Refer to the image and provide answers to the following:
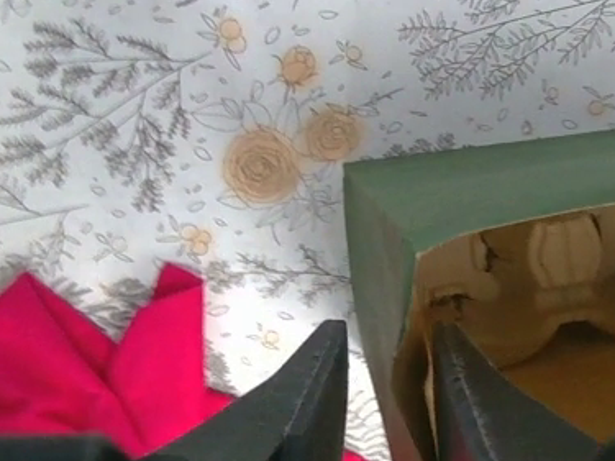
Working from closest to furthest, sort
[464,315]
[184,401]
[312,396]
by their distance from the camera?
[312,396]
[464,315]
[184,401]

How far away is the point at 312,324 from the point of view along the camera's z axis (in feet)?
1.286

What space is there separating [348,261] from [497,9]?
15.6 centimetres

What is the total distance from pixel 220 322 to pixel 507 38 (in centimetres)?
21.8

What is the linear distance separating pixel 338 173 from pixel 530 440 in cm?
30.6

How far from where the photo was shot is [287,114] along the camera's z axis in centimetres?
37.5

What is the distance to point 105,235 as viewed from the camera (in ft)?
1.263

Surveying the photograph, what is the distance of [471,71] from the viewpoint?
0.371 meters

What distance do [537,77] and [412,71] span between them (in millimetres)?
69

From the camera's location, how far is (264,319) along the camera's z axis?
392mm

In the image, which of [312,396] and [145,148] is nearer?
[312,396]

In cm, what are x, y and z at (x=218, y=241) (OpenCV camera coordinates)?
(-4.6, 0.6, 38.5)

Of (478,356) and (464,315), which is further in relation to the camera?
(464,315)

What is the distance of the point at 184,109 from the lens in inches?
14.77

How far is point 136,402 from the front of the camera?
0.373 m

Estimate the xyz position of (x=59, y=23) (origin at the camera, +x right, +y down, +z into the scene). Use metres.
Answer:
(-0.121, -0.103, 0.369)

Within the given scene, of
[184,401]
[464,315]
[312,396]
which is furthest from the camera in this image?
[184,401]

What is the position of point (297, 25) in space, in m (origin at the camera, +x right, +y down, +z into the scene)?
(-0.004, -0.106, 0.368)

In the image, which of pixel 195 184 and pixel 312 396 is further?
pixel 195 184

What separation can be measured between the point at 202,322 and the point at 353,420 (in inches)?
4.04

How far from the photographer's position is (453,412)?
0.097 metres

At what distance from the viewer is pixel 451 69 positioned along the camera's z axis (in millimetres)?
371

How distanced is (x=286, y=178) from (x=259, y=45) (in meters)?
0.069
